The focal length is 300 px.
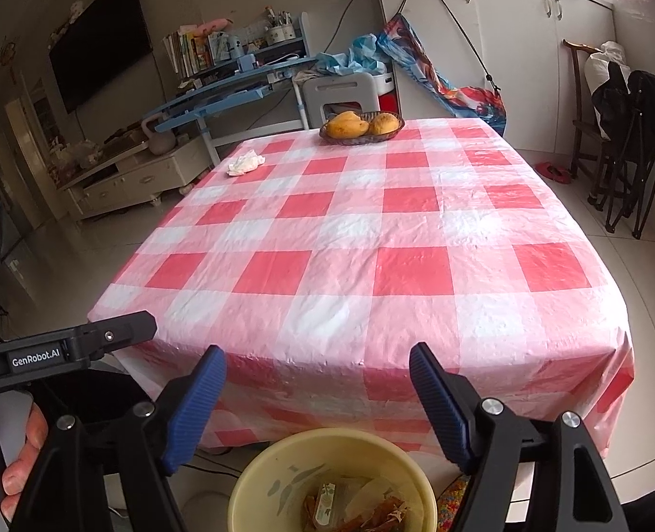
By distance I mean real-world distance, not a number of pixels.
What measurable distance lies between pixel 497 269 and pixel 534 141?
1378 mm

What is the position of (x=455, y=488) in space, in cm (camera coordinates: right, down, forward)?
(21.8, 36.5, 35.3)

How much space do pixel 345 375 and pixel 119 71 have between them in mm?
2317

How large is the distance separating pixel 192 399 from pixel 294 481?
0.370 meters

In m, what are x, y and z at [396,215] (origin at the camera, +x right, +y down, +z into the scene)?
(0.066, -0.048, 0.274)

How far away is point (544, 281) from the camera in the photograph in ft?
0.565

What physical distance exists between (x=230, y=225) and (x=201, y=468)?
0.530 metres

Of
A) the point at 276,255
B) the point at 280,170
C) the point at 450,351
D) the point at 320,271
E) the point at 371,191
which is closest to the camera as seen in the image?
the point at 450,351

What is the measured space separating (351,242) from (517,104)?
1.324m

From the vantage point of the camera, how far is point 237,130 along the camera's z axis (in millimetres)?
1566

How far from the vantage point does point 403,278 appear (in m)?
0.209

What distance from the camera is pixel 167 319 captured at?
8.67 inches

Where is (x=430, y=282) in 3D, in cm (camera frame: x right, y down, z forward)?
(7.3, 1.1, 20.0)

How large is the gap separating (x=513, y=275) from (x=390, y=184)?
18.3cm

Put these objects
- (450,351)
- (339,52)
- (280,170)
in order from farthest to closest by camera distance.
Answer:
(339,52), (280,170), (450,351)

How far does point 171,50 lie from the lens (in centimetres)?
108.9

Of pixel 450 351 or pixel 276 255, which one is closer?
pixel 450 351

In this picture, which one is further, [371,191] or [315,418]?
[371,191]

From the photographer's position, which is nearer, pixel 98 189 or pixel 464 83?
pixel 464 83

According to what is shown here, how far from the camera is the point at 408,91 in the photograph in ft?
3.586

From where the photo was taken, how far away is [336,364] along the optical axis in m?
0.169

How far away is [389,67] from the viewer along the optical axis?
1.041 meters

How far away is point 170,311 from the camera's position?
229 millimetres
